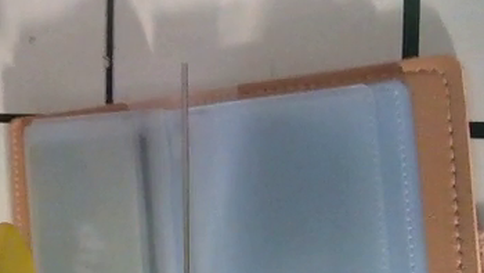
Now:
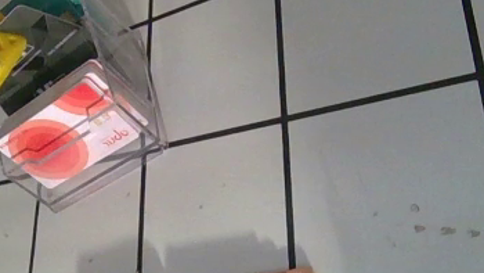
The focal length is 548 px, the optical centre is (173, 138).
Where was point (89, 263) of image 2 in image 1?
[30, 45]
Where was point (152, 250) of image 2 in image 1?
[132, 19]
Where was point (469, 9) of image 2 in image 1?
out of view
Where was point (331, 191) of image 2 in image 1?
out of view
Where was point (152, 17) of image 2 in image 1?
out of view
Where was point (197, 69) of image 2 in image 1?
out of view
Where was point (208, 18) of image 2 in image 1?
out of view
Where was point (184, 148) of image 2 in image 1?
out of view
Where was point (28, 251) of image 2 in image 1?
out of view
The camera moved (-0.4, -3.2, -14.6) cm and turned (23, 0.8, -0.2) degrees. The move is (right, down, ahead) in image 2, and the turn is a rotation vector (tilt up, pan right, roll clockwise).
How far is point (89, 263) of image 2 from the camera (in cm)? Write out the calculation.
In image 1: (30, 45)
Lens distortion: small
Corrected for the turn = (30, 45) rotated by (-23, -0.8, 0.2) degrees = (20, 268)
Shift in x = 20 - 89 = -69 px
Pixels from centre = 20 - 173 = -153 px
Depth = (focal length × move right - pixels from centre × move ahead) / shift = (548 × (-0.4) - (-153) × (-14.6)) / (-69) = (-219.2 - 2233.8) / (-69) = -2453 / (-69) = 35.6 cm
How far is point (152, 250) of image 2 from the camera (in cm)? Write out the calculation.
In image 1: (132, 19)
Lens distortion: small
Corrected for the turn = (132, 19) rotated by (-23, -0.8, 0.2) degrees = (124, 242)
Shift in x = 124 - 152 = -28 px
Pixels from centre = 124 - 173 = -49 px
Depth = (focal length × move right - pixels from centre × move ahead) / shift = (548 × (-0.4) - (-49) × (-14.6)) / (-28) = (-219.2 - 715.4) / (-28) = -934.6 / (-28) = 33.4 cm
